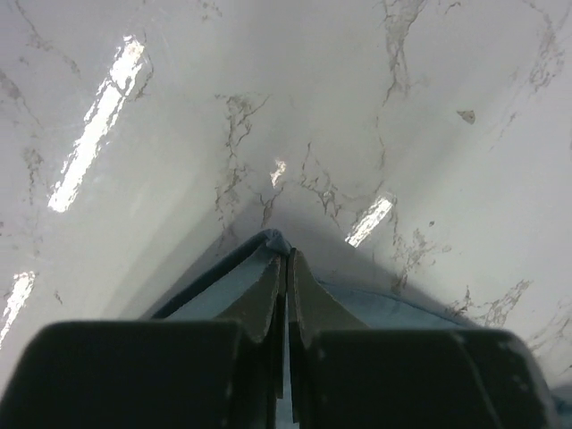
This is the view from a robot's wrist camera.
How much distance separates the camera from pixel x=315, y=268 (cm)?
about 20.0 cm
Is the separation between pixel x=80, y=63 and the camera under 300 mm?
yep
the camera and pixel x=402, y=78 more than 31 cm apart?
nope
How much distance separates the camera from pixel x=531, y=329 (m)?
about 0.283 m
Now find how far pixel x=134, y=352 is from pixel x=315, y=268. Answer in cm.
about 17.1 cm
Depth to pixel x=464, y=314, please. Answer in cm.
about 25.3 cm
